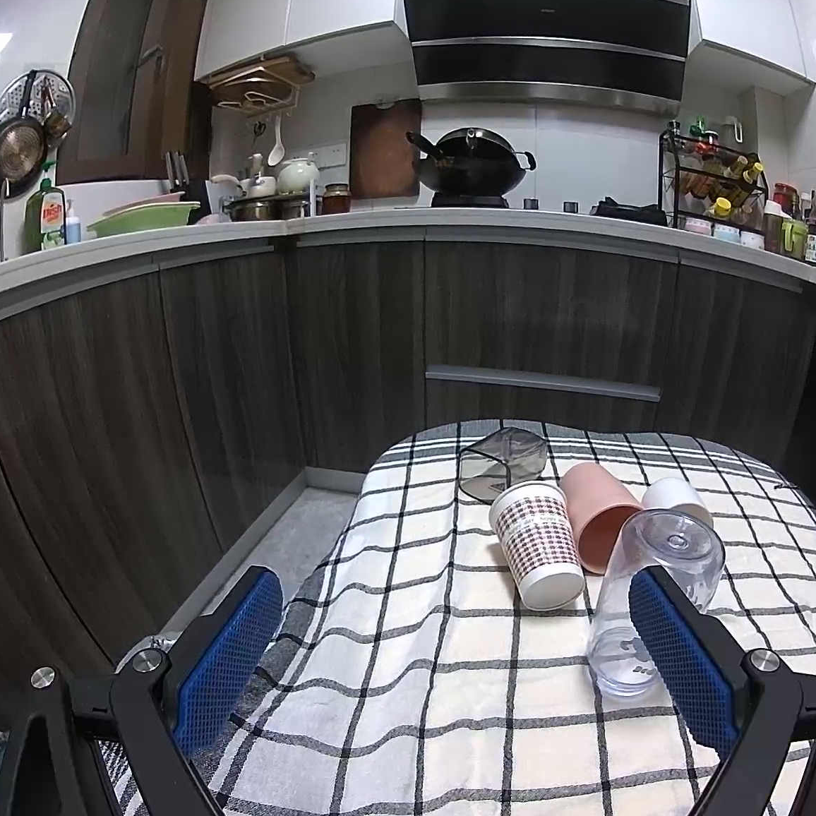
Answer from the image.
If I push the pink cup near [599, 505] from its left side, will it move toward the centre or away from the centre of the photo? Answer: away from the centre
If the camera pans steadily, which direction, left or right, makes the white cup near [670, 493] drop out of view soonest? Answer: left
After a horizontal flip of the image, would the patterned paper cup near [529, 515] sit on the right side of the white cup near [670, 493]? Answer: yes
